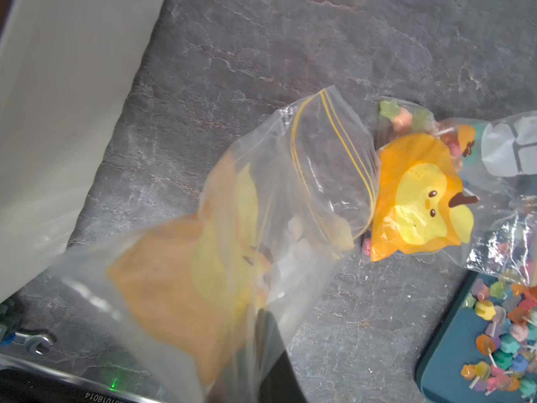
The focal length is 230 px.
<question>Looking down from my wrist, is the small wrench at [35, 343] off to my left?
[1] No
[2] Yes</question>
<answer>[2]</answer>
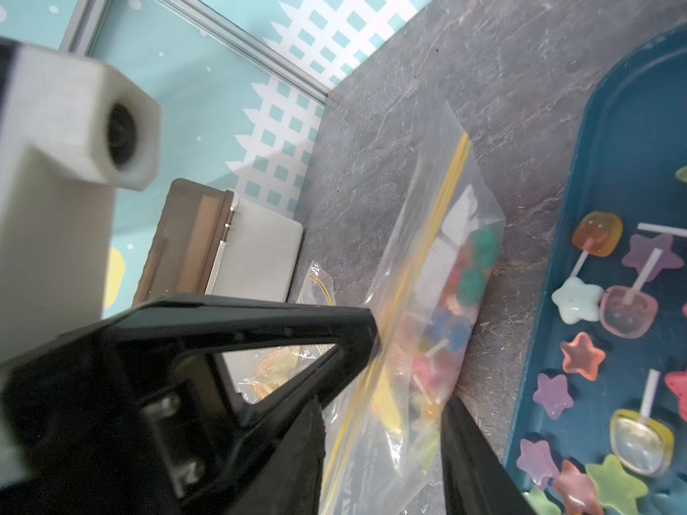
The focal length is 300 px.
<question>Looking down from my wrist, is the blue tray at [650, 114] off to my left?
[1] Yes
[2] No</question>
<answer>[2]</answer>
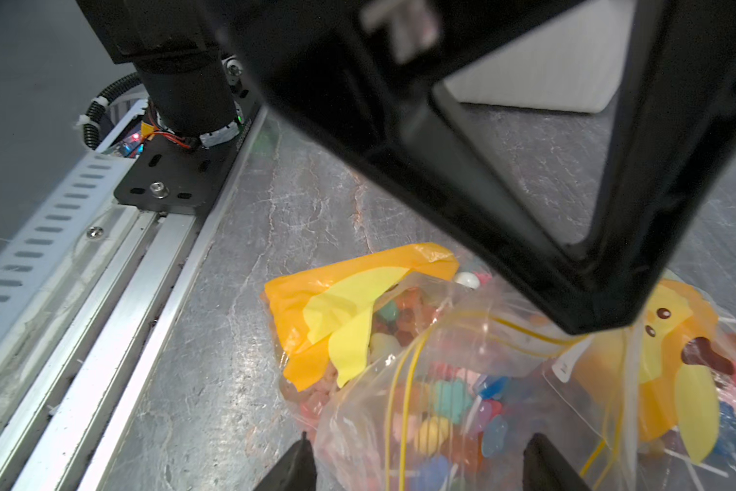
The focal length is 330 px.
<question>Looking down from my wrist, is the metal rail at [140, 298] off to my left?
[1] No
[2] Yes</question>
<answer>[2]</answer>
